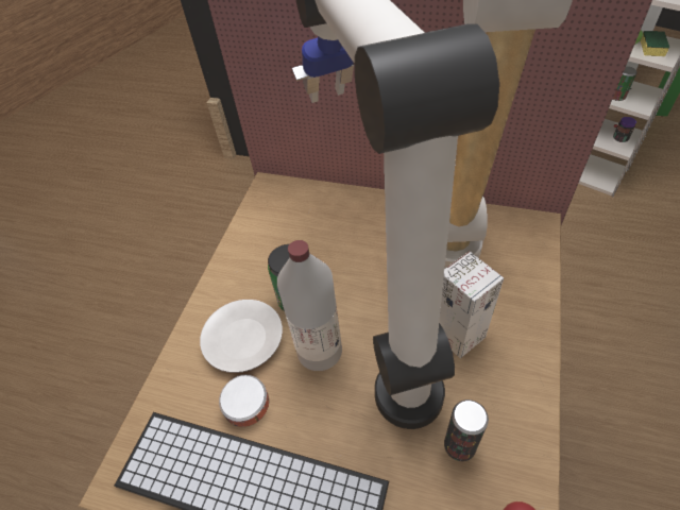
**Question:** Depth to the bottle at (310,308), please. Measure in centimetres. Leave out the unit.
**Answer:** 78.5

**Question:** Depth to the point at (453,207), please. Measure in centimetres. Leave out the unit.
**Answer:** 94.9

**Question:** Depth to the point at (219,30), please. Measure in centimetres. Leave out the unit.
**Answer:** 102.0

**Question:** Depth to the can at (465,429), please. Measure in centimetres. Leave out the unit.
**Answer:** 73.2

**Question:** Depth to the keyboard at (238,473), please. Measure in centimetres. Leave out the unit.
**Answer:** 82.9

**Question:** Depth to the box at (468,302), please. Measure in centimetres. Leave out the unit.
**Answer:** 81.4

